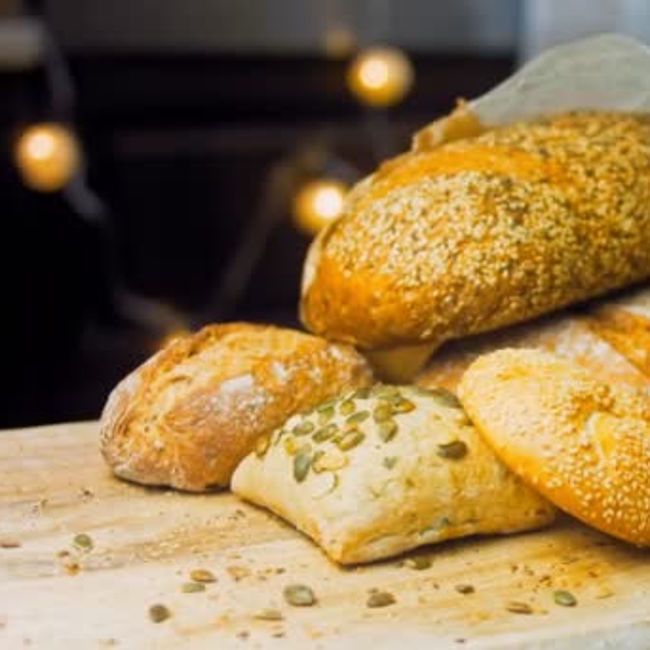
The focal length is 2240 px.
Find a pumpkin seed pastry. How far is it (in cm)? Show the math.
Position in the image: (384, 476)
Edges: (240, 464), (552, 510)
Size in the image = sqrt((552 - 240)^2 + (510 - 464)^2) = 315 px
Actual size: about 14.1 cm
Distance from the camera = focal length * actual size / size in the image = 2240 * 14.1 / 315 = 100.3 cm
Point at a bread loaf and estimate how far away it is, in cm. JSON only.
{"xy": [517, 227], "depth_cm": 111.8}
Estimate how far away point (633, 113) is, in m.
1.26
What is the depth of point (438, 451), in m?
1.00
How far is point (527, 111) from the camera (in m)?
1.26
